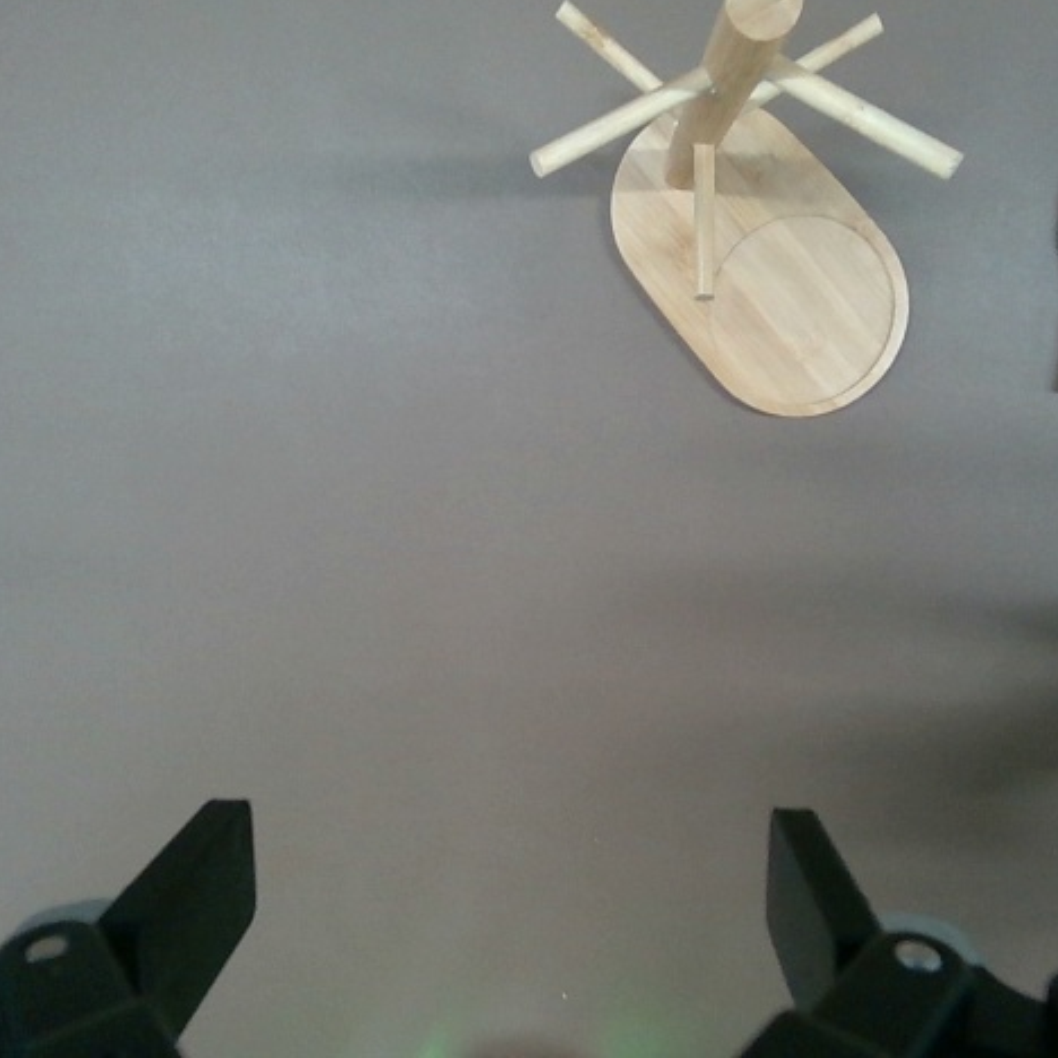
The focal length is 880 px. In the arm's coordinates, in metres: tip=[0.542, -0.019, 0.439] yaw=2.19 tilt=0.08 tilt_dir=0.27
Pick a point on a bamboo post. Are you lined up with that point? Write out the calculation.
Bamboo post: at (758, 16)
Going straight down, the gripper lands at: (571, 508)
Offset right in the image ≈ 0.071 m
Offset up in the image ≈ 0.203 m
Image right, in the arm's axes = (cos(yaw), sin(yaw)) = (cos(2.19), sin(2.19)) = (-0.580, 0.814)
Image up, in the arm's axes = (-sin(yaw), cos(yaw)) = (-0.814, -0.580)
Move = offset right × image right + offset up × image up = 0.071 × (-0.580, 0.814) + 0.203 × (-0.814, -0.580) = (-0.206, -0.060) m
Goal = tip + move = (0.542, -0.019) + (-0.206, -0.060) = (0.336, -0.079) m
Distance to move = √((-0.206)² + (-0.060)²) = 0.215 m
Lined up (within 0.02 m)? 0.215 ≥ 0.02, so no
